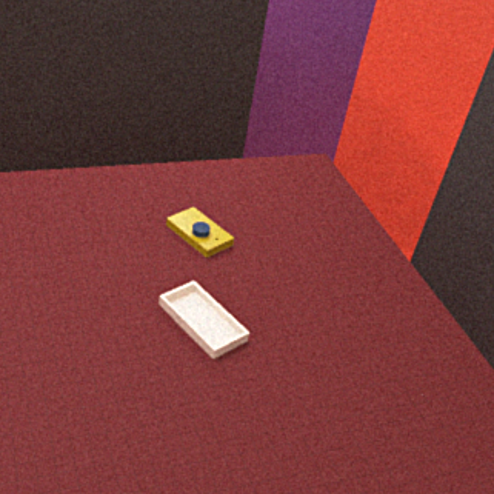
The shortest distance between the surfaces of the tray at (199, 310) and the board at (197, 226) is 6.2 cm.
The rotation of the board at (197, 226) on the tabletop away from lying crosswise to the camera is 46°.
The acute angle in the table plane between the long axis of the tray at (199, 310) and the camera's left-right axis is 49°.
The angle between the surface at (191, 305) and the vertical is 90°.
